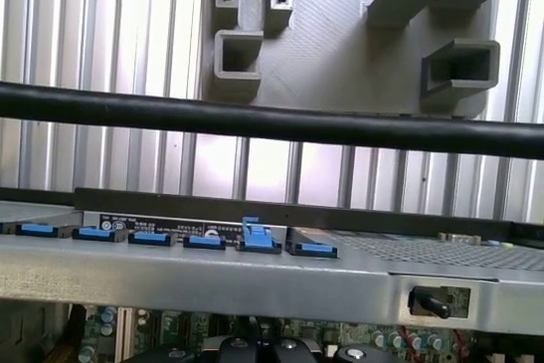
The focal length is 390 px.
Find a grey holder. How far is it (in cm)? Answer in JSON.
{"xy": [458, 71], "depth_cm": 26.9}
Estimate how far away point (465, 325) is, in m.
0.124
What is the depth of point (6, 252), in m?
0.118
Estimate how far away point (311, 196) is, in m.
0.291
